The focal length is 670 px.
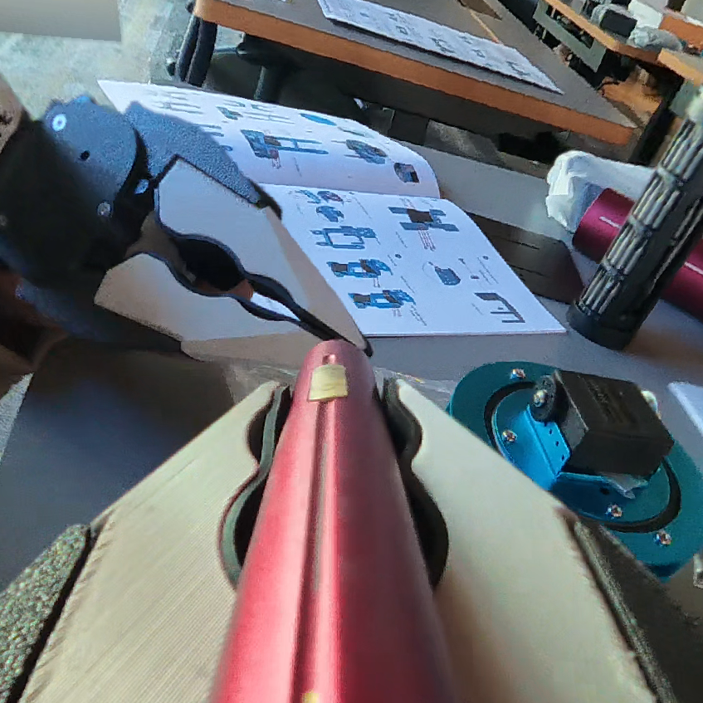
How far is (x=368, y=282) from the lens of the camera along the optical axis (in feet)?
1.667

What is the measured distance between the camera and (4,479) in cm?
27.8

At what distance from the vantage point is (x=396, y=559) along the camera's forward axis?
6.9 cm

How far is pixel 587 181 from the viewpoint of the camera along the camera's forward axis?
705mm

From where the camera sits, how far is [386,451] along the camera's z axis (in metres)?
0.100

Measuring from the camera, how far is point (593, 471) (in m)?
0.264

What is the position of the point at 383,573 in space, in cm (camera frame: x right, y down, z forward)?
(0.3, 2.3, 6.6)

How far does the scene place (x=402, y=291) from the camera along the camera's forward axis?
0.513 metres

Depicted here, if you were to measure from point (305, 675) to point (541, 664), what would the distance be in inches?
1.22

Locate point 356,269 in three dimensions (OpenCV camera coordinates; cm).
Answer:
(0.4, -5.7, 52.0)

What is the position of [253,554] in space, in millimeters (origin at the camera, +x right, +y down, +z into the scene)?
(-11, 24, 76)

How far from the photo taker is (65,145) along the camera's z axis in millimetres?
271

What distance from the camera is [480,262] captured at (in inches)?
23.06
